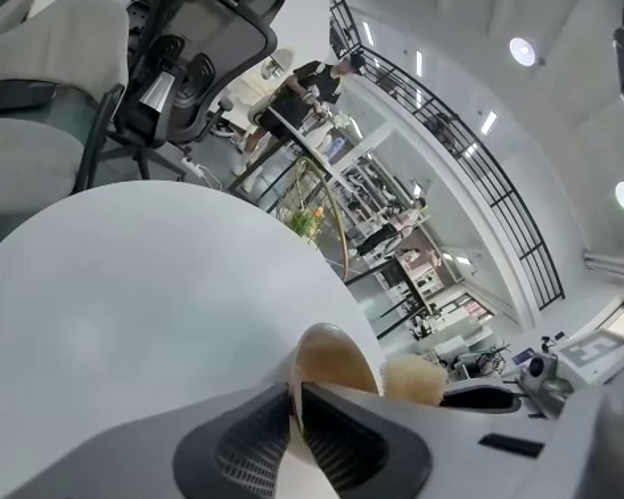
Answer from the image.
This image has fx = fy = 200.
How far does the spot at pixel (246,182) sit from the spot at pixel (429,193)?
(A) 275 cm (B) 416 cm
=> (B)
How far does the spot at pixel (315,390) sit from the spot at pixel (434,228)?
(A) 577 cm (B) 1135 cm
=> (A)
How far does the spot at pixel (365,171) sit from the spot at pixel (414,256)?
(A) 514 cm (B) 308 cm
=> (B)
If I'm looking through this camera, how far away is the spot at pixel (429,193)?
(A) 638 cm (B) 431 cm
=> (B)
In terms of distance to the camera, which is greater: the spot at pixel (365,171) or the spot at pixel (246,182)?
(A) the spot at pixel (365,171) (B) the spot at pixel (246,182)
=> (A)
